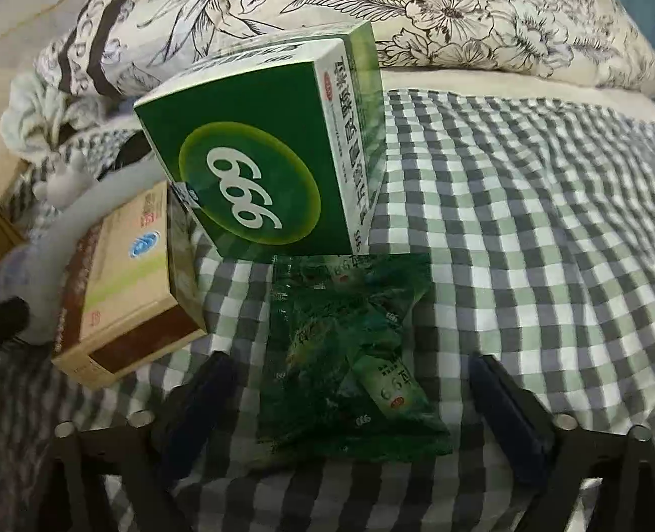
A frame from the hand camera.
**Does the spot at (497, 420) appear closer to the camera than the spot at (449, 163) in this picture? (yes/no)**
yes

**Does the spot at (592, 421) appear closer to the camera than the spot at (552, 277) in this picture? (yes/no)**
yes

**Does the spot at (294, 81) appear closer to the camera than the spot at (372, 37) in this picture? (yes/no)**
yes

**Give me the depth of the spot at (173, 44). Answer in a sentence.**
In this image, the depth of the spot at (173, 44) is roughly 26.6 cm.

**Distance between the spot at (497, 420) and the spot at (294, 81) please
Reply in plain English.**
Straight-line distance, the spot at (497, 420) to the spot at (294, 81): 11.4 cm.

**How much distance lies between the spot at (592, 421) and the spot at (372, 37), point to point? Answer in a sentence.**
The actual distance between the spot at (592, 421) and the spot at (372, 37) is close to 18.2 cm.

